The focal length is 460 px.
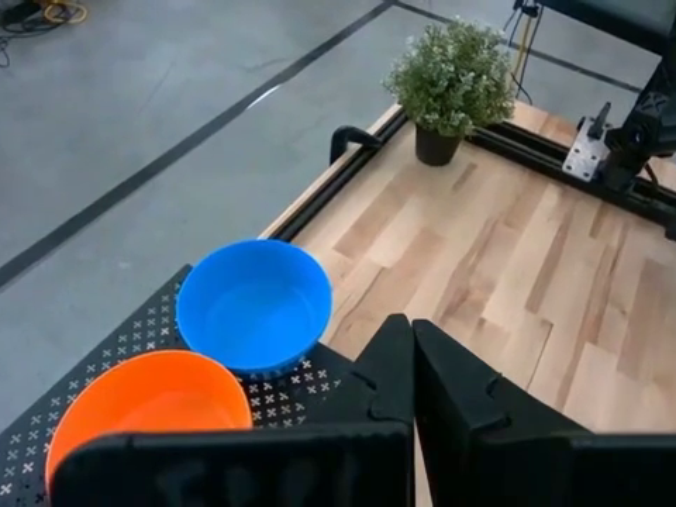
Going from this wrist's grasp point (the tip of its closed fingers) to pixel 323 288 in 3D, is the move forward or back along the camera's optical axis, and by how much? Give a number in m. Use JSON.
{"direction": "forward", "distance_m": 0.272}

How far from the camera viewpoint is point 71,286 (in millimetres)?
1590

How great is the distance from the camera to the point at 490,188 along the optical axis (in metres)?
0.72

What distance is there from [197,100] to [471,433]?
2447 millimetres

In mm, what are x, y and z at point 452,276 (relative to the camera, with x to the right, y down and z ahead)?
(158, 32, 615)

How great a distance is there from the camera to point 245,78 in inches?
95.37

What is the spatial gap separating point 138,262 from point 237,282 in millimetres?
1390

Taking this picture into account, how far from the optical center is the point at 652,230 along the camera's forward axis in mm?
677

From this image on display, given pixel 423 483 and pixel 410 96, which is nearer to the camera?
pixel 423 483

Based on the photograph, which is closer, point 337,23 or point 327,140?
point 327,140

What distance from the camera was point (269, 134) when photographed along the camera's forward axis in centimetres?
213.4

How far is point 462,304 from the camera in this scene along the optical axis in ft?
1.93

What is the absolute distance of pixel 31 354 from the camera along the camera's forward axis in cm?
143.2

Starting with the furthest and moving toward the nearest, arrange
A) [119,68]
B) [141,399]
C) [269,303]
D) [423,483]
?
[119,68] > [423,483] > [269,303] > [141,399]

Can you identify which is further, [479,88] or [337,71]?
[337,71]

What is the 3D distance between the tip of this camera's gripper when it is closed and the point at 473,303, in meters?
0.51

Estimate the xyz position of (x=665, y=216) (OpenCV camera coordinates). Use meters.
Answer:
(0.515, -0.059, 0.673)

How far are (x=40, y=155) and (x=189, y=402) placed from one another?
2.08 meters

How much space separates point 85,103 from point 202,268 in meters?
2.25

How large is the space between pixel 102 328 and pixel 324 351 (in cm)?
132.3

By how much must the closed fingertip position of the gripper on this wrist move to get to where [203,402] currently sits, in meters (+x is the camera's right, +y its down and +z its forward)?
(-0.114, 0.086, 0.223)

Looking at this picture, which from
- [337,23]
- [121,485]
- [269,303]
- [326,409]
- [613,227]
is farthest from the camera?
[337,23]

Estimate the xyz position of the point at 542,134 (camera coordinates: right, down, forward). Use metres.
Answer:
(0.377, -0.219, 0.810)

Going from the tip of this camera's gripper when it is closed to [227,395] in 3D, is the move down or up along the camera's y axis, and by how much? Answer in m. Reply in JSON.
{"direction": "down", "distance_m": 0.078}

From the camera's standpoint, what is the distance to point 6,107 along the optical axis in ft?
7.16

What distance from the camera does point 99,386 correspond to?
1.036ft

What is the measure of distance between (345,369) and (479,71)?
44.8cm
